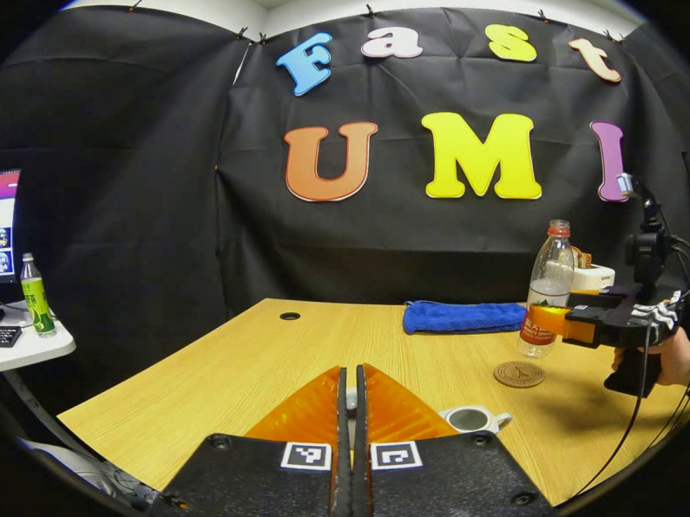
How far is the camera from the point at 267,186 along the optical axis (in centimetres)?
86.1

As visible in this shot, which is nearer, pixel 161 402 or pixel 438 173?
pixel 161 402

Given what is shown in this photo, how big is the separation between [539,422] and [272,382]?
37.8 cm

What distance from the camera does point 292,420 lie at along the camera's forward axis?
9.3 centimetres

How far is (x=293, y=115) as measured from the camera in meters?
0.859

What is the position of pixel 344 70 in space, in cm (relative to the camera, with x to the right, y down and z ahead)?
(-1.1, -77.8, 79.5)

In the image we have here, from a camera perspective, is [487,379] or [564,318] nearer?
[564,318]

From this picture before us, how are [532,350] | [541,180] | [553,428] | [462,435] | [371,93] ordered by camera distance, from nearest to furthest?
[462,435] < [553,428] < [532,350] < [541,180] < [371,93]

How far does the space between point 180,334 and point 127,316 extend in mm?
202

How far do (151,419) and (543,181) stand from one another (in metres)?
1.000

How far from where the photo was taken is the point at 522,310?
0.587 m

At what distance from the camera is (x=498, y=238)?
66.9 centimetres

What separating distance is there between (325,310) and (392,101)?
2.520ft

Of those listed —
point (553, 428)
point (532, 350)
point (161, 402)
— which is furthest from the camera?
point (532, 350)

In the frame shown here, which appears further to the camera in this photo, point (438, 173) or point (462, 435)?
point (438, 173)

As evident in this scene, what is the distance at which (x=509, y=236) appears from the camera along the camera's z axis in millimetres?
659

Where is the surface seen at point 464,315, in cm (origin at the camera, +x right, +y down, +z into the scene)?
(28.1, 15.3, 59.7)

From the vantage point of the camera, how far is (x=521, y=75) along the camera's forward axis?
0.580 meters

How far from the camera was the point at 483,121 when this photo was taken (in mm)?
650

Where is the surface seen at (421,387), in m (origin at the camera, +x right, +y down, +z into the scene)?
(0.111, 0.217, 0.359)

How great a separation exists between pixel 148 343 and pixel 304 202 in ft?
2.350

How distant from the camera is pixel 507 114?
61.8cm

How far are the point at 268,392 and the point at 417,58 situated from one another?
1126 millimetres
